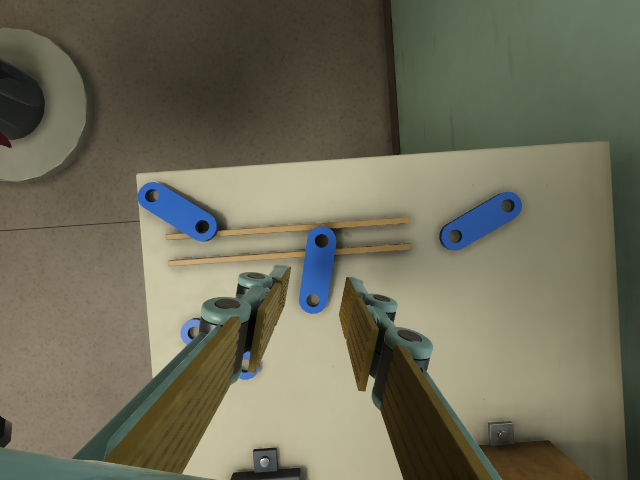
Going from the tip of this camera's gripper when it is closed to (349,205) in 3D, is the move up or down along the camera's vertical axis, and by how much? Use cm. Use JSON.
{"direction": "up", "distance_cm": 7.8}

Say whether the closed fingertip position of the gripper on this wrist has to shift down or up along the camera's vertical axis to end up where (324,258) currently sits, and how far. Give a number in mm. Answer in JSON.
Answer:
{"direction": "up", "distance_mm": 26}

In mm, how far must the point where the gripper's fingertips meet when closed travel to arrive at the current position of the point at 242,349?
80

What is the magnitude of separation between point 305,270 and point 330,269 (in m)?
0.02

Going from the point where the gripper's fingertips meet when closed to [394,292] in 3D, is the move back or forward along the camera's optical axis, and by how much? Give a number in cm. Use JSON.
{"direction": "forward", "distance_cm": 8.4}

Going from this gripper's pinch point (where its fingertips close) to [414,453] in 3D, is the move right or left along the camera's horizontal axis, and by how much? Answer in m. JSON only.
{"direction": "right", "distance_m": 0.033}

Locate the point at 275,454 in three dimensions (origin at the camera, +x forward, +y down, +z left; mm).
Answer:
(277, 216, 45)

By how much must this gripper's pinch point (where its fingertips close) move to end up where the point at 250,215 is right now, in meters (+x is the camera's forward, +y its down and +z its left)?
(0.082, -0.068, 0.066)

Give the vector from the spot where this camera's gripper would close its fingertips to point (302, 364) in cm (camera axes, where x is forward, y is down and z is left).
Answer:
(8.5, 8.3, 1.4)

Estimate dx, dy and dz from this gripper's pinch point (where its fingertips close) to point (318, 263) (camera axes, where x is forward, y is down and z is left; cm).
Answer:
(7.1, -2.1, -0.2)

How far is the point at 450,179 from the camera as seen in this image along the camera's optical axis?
27.7cm

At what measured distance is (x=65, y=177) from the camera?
3.680ft

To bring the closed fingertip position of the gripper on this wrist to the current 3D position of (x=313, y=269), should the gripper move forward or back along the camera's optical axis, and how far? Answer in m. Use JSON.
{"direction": "forward", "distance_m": 0.072}

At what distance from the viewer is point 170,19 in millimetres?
1113

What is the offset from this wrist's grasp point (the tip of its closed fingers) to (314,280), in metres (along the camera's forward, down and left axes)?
(0.073, -0.004, 0.002)

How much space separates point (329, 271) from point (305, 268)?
0.02m

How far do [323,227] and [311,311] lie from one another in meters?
0.09

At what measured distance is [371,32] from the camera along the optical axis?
1.11m

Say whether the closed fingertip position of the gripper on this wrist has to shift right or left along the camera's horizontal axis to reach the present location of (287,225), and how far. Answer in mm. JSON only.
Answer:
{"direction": "left", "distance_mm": 29}

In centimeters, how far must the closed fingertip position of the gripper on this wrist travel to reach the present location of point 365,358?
7.2
